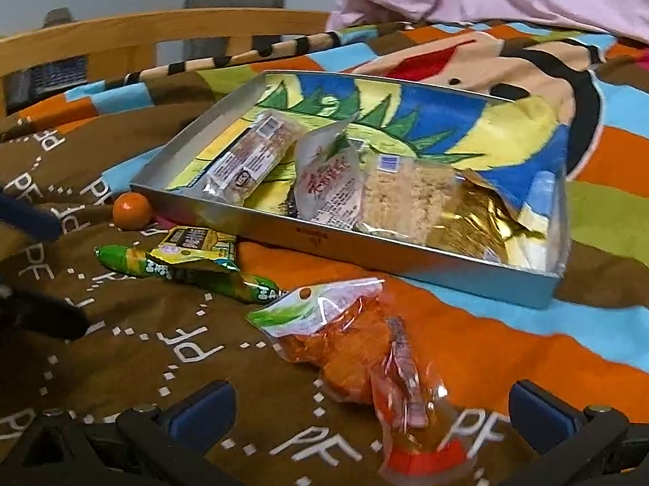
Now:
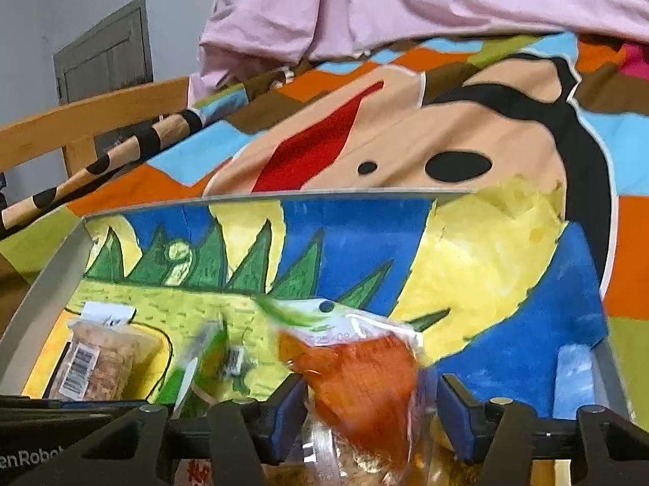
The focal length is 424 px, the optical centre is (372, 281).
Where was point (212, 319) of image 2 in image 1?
[347, 131]
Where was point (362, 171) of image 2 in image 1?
[451, 82]
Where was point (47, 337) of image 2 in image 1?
[226, 129]
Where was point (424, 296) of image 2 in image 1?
[471, 146]
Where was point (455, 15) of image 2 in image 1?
[536, 9]
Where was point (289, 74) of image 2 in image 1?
[409, 27]
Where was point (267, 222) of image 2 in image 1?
[389, 95]
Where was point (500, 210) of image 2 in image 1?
[525, 114]
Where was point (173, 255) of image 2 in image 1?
[325, 102]
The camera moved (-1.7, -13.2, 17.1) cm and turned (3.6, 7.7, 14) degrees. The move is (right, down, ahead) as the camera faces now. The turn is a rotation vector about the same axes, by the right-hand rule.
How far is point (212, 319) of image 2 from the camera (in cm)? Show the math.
Same point in image 1: (347, 131)
Lens distortion: too large to triangulate
Estimated depth ≈ 23.7 cm
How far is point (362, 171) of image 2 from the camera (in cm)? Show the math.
Same point in image 1: (451, 82)
Lens distortion: too large to triangulate
Estimated depth ≈ 29.2 cm
